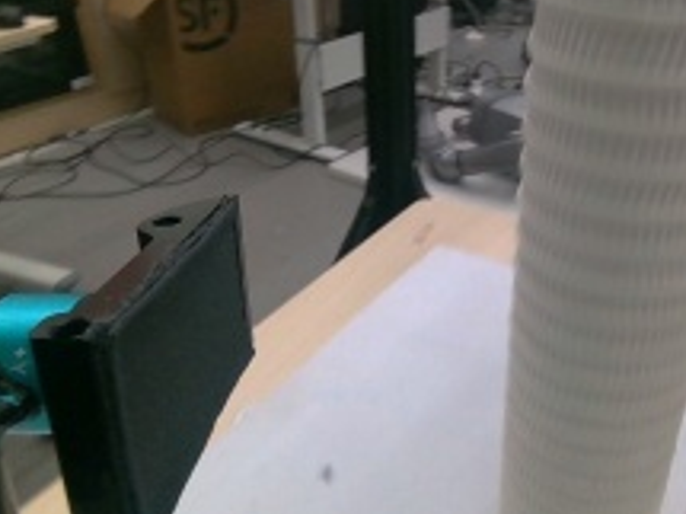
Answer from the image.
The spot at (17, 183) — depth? 2308 mm
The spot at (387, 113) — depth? 1260 mm
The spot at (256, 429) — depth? 453 mm
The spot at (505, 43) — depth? 3428 mm
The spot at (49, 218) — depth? 2077 mm
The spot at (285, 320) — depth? 559 mm
